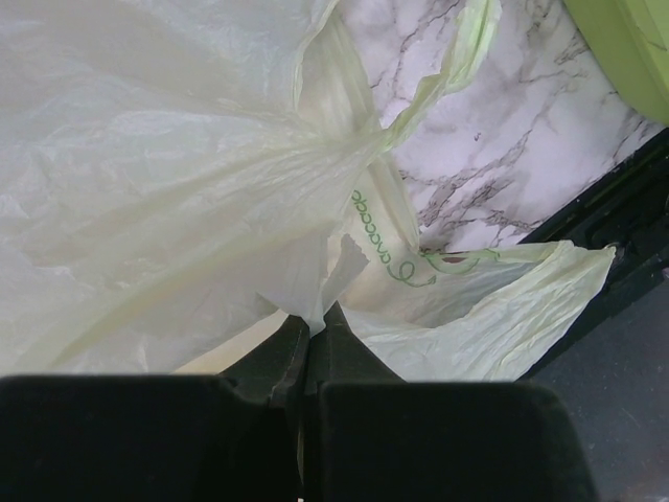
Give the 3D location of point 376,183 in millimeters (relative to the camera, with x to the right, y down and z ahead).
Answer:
(30, -56, 315)

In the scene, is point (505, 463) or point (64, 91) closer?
point (505, 463)

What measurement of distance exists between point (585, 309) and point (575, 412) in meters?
0.15

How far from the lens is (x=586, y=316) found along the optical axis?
0.42 m

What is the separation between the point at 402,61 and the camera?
28.6 centimetres

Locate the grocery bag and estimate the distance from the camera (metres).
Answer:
[157, 188], 0.263 metres

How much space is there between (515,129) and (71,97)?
31.4cm

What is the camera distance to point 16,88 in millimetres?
240

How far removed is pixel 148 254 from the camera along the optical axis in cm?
27.5

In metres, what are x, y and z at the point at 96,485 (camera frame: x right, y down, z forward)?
(-0.017, 0.016, 0.028)

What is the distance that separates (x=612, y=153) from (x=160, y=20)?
36.6 cm

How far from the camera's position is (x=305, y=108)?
0.28 m

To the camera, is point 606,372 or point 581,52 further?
point 606,372

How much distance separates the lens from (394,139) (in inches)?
11.36

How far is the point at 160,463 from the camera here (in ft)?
0.10

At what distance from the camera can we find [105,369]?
0.30 metres

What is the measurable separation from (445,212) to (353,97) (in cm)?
12.1

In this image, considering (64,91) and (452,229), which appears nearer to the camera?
(64,91)
